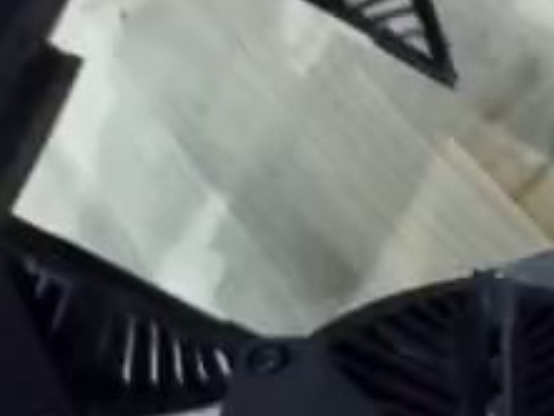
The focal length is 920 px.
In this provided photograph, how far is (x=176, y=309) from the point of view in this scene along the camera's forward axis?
0.899ft

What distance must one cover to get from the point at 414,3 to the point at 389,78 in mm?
126

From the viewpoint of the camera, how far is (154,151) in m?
0.442

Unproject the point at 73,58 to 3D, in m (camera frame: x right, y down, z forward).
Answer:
(-0.057, -0.044, 0.289)

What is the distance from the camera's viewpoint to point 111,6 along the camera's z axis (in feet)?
1.567

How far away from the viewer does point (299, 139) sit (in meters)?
0.400

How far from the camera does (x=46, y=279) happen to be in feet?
0.862

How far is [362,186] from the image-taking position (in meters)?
0.378

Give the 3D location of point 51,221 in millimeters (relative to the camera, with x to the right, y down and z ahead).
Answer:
(-103, 7, 466)

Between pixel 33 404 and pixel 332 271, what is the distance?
14.6cm

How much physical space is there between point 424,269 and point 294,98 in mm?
101

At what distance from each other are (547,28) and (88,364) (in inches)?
8.22

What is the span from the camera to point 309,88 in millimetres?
404

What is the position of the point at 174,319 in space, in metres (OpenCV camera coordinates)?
(-0.027, 0.031, 0.268)

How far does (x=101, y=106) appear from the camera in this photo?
1.528 feet

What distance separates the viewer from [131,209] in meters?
0.441

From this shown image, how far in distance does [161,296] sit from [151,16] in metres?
0.222

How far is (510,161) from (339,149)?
76 millimetres
